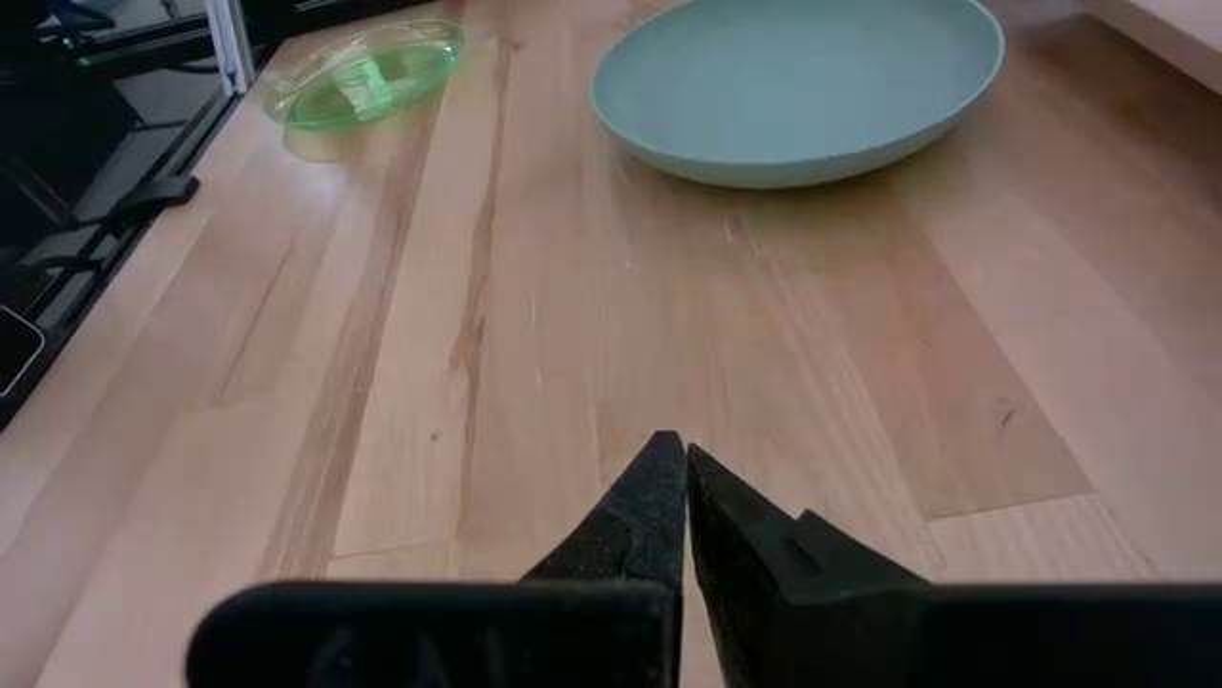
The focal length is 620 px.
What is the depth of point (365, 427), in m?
0.240
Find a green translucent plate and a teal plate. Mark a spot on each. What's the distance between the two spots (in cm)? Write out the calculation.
Green translucent plate: at (388, 65), depth: about 48.2 cm
Teal plate: at (766, 94), depth: about 33.4 cm
Offset in the image plane: about 27.2 cm
Depth offset = 48.2 - 33.4 = 14.8 cm
Straight-line distance = sqrt(offset in the image plane^2 + depth offset^2) = sqrt(27.2^2 + 14.8^2) = 31.0 cm
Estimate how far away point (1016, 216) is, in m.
0.247
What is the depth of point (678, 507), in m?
0.076
